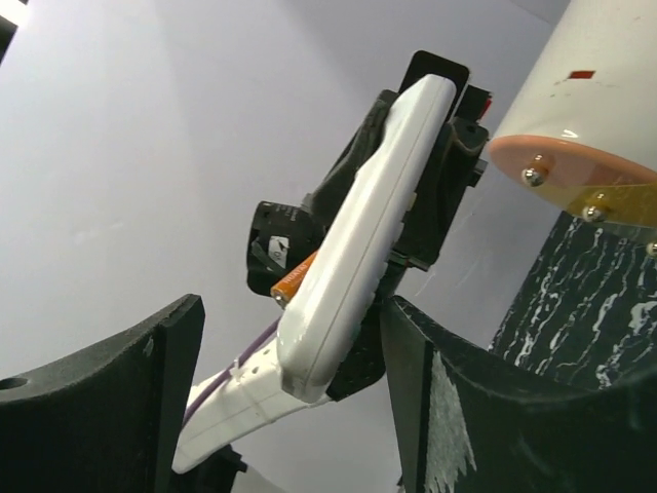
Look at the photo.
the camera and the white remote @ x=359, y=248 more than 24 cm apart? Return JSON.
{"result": false}
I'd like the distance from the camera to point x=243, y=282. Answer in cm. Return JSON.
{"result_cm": 76.3}
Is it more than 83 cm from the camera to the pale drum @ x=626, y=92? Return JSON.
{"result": false}
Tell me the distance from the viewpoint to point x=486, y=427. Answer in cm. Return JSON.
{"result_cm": 6.2}
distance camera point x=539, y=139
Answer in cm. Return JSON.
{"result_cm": 37.6}
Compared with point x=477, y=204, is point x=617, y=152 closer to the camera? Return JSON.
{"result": true}
